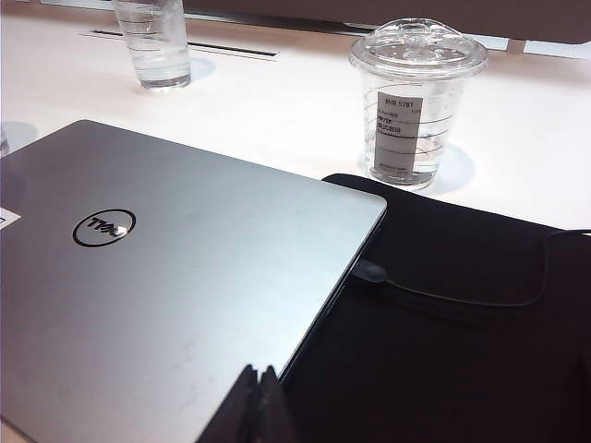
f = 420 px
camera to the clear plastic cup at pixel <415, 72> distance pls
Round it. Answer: 27 centimeters.
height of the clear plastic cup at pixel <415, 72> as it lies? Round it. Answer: 11 centimeters.
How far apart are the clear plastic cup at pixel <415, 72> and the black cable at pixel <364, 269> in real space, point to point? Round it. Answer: 13 centimeters.
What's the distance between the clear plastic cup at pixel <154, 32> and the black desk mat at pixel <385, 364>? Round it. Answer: 44 centimeters.
